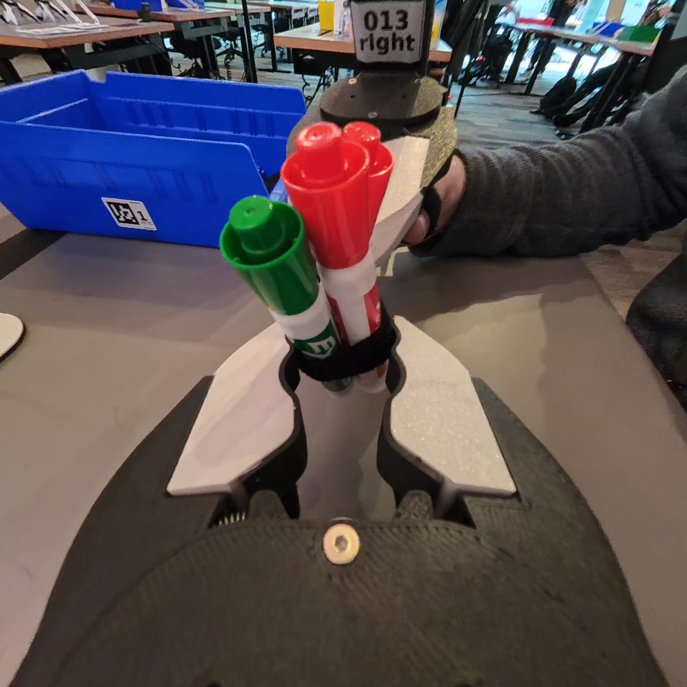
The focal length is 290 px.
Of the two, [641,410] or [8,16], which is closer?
[641,410]

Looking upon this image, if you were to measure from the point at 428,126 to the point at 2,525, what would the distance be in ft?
1.004

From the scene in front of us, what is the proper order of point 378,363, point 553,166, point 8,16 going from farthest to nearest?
point 8,16, point 553,166, point 378,363

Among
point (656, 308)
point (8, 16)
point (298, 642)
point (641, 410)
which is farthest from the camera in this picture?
point (8, 16)

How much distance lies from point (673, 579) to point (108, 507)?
0.816 ft

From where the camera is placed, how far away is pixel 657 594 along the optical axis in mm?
143

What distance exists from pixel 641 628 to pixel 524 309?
0.891ft

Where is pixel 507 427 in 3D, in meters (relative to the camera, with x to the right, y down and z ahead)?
(0.043, 0.022, 0.075)

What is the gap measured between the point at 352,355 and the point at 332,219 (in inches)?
2.14

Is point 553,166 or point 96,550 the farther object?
point 553,166

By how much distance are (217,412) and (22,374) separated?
0.225 metres

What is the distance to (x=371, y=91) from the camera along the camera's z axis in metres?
0.174

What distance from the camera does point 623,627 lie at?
0.044 m

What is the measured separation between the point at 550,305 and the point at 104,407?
0.376 meters

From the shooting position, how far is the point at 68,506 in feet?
0.501

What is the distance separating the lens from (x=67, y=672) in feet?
0.127

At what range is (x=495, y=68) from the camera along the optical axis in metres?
4.480

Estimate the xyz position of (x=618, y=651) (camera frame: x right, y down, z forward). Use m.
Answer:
(0.039, 0.044, 0.041)

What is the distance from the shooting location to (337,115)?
0.166 meters

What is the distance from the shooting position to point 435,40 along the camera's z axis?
1171mm

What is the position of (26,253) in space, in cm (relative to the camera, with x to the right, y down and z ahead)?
(-31.5, -8.9, 28.6)

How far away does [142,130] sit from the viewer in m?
0.391

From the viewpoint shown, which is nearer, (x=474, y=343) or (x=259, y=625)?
(x=259, y=625)
